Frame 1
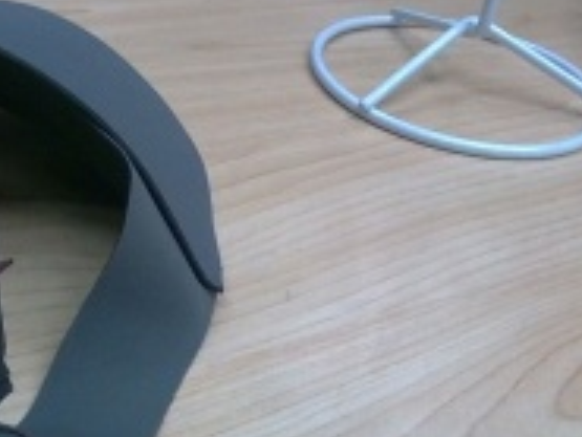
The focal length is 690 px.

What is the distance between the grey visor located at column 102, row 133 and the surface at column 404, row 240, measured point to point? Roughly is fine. Approximately 4 inches.
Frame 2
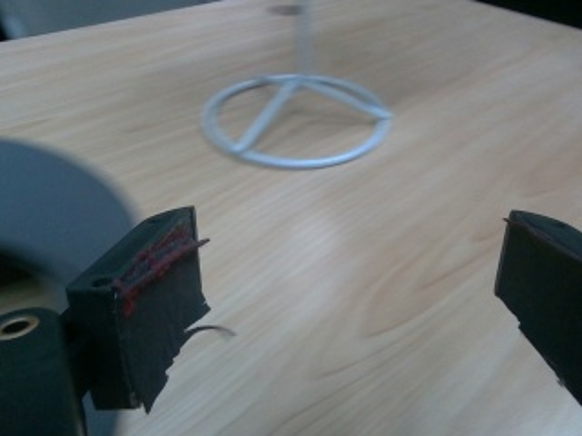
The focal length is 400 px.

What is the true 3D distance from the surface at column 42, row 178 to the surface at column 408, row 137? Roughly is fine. Somewhere around 9 inches.
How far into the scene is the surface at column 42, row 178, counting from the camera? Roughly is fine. The camera is 8 inches from the surface at column 42, row 178.
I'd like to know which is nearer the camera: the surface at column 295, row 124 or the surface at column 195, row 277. The nearer one is the surface at column 195, row 277.
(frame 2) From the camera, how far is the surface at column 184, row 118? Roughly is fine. It's about 12 inches away.
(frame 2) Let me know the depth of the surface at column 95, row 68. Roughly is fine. It's about 15 inches away.
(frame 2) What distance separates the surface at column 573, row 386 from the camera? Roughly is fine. The depth is 3 inches.
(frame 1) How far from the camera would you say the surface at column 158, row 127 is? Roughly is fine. It's 10 inches away.
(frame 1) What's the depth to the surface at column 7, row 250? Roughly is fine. 8 inches from the camera.
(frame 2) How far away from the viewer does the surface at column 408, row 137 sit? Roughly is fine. Maybe 11 inches.
